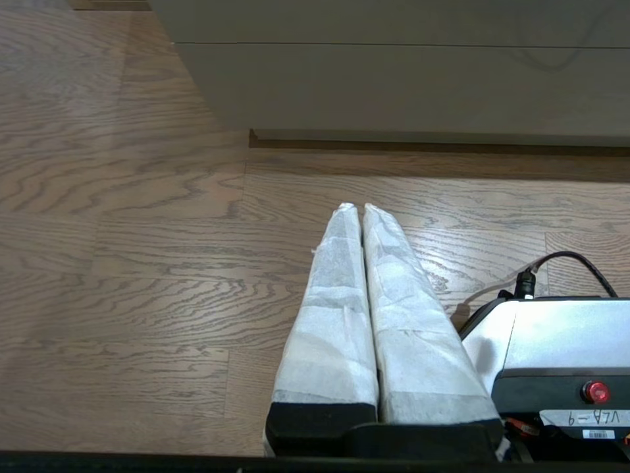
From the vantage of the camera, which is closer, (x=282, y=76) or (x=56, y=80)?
(x=282, y=76)

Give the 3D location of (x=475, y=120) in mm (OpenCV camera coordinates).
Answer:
(296, -213, 781)

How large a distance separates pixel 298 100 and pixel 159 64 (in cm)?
47.3

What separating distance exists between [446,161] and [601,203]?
1.078 ft

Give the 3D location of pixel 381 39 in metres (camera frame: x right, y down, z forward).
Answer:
(0.089, -0.261, 0.569)

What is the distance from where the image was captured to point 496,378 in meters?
0.574

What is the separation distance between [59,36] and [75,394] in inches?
33.09

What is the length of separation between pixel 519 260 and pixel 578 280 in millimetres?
121

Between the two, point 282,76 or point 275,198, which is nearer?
point 282,76

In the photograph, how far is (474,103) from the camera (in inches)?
28.12

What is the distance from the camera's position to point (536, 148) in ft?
2.962

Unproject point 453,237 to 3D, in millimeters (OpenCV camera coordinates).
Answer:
(286, 3, 875)

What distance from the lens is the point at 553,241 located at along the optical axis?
858mm

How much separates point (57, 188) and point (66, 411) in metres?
0.471

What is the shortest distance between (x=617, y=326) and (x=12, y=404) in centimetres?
108.4

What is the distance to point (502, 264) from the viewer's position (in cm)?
85.5

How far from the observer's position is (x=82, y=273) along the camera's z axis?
90.2 centimetres

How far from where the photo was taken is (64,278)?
90.2cm

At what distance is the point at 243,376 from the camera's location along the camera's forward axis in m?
0.836

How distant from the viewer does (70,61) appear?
1.033m
